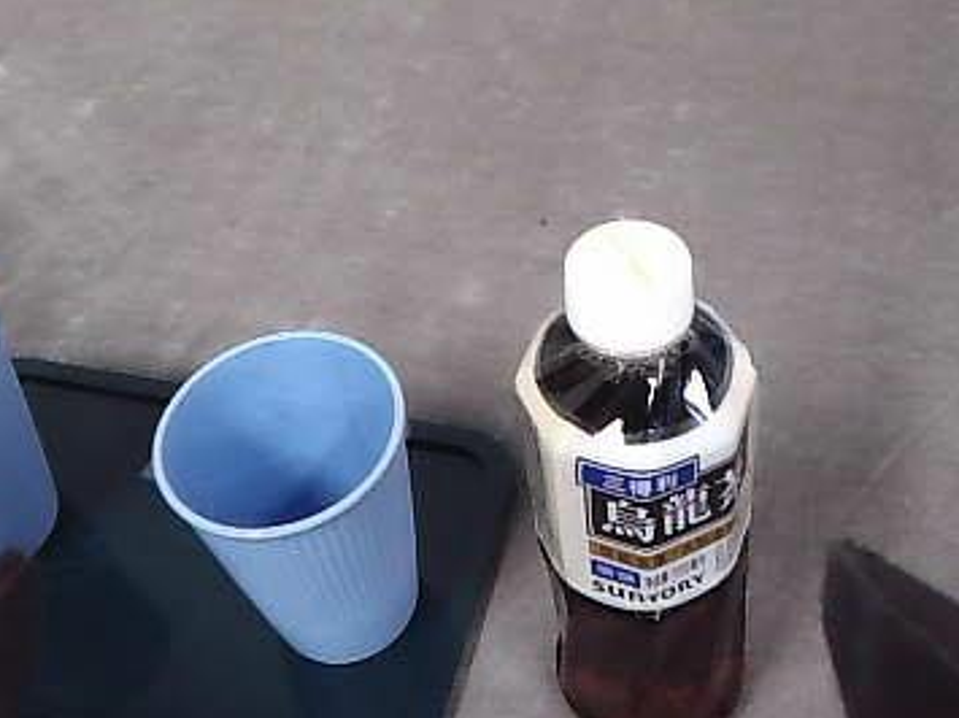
Operator: Suppose a sheet of paper hides the photo's left half. Would most of the dark tea bottle @ (633,379) be hidden?
Robot: No.
Operator: To move the dark tea bottle @ (633,379) farther from the frame's centre, would a right or left pan of the camera help?
Robot: Left.
Operator: Where should a robot be, right or left of the tray @ (158,676), to push it away from the side edge of the picture it's nearest?
Robot: Left.
